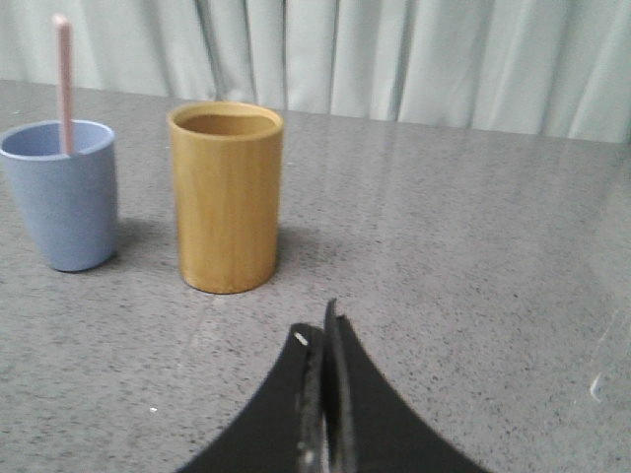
How wide is the bamboo cylinder from the gripper's point of view (cm)? Tell me briefly. Just about 7.6cm.
The chopstick at (x=64, y=81) and the bamboo cylinder at (x=228, y=197): distance (cm)? Tell me briefly. About 12.0cm apart.
Which of these two is further from the camera: the chopstick, the bamboo cylinder? Tell me briefly. The bamboo cylinder is more distant.
How much length does the bamboo cylinder have (cm)? Tell me briefly. Roughly 15.0cm at its longest.
